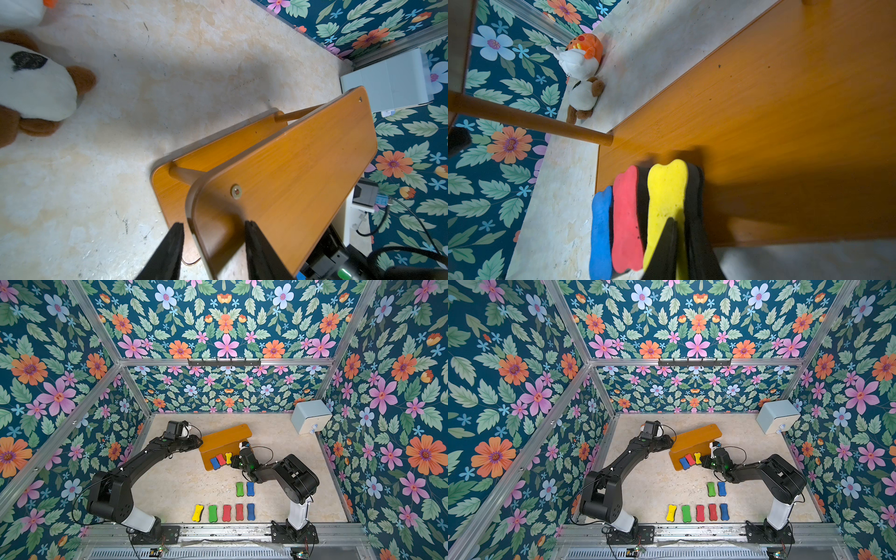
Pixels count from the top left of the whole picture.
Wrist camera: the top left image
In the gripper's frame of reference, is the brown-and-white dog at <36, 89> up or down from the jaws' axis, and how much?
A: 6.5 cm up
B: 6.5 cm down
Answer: A: 6.5 cm up
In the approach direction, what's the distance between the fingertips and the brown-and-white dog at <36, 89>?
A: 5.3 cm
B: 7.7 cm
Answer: B: 7.7 cm
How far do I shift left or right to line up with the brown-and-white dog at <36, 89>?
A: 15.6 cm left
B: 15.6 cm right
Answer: A: 15.6 cm left
